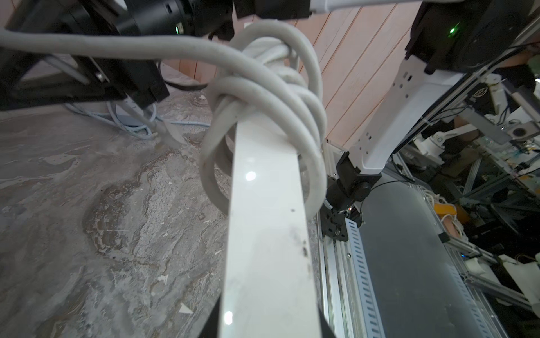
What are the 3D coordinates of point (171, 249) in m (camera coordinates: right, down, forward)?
(-0.143, 0.108, 0.288)

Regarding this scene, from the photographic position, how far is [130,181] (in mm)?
325

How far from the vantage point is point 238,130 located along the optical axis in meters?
0.078

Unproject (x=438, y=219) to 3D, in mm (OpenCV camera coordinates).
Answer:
(645, 161, 703)

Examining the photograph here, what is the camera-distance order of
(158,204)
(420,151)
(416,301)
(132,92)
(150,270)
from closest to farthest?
(132,92) → (150,270) → (158,204) → (416,301) → (420,151)

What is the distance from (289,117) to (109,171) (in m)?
0.371

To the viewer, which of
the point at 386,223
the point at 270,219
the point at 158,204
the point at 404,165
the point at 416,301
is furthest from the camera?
the point at 404,165

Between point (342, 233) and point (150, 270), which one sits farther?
point (342, 233)

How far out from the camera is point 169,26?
0.148 meters

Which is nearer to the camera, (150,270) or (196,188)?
(150,270)

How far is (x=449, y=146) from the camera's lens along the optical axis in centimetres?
107.6

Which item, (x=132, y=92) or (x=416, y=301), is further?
(x=416, y=301)

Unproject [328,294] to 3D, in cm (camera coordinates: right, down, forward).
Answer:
(11.9, 21.1, 35.1)

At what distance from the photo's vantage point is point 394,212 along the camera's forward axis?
24.11 inches

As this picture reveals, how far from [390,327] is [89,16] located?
56.6 cm

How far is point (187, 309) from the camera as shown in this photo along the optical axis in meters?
0.253

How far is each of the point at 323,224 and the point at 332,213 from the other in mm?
46

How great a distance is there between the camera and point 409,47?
0.272 metres

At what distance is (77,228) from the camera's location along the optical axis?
25.7cm

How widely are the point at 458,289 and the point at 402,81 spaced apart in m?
0.566

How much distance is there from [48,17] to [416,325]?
0.643 metres

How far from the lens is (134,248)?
0.270m

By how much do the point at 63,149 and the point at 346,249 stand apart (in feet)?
1.876
